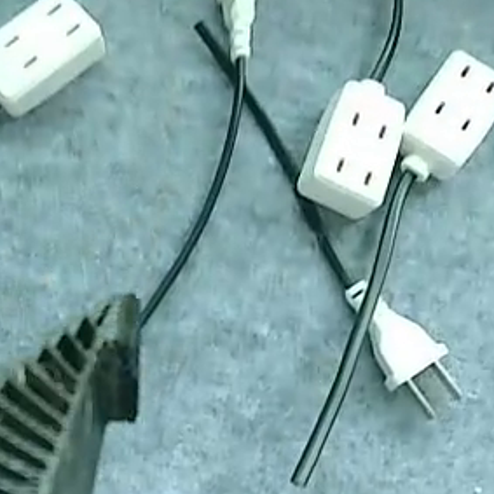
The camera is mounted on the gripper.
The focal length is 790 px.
Before the grasp: does the outlet at [466, 96] fit within a 50 millimetres grip aperture?
1. Yes 2. No

1.

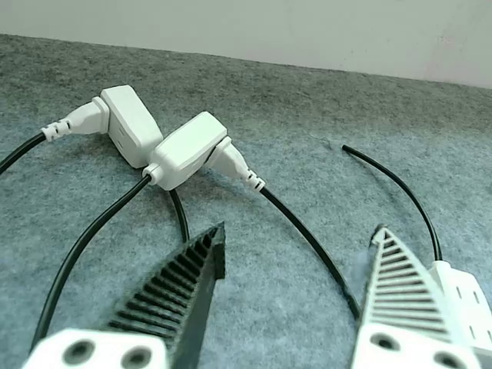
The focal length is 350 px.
Before the grasp: does the small white plug at [181, 154] fit within a 40 millimetres grip aperture?
1. No 2. Yes

2.

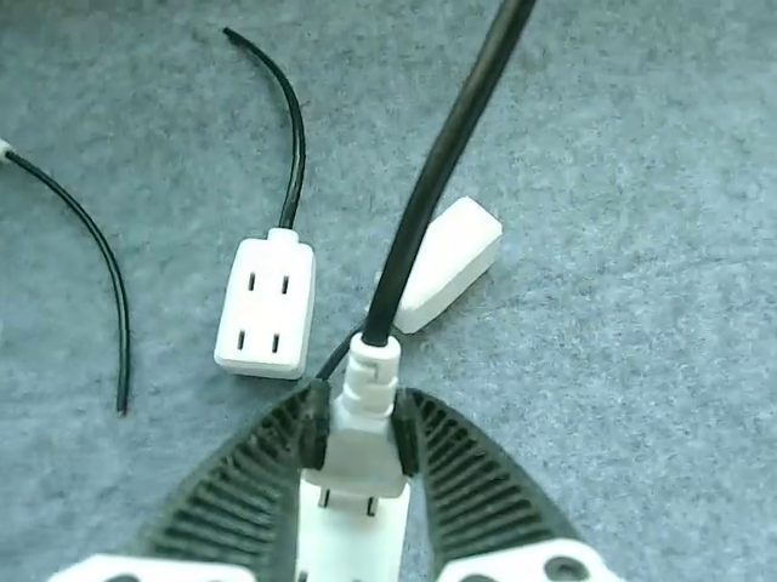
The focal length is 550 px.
Before the grasp: does the white connector at [262, 336] fit within a 20 millimetres grip aperture?
1. No 2. Yes

1.

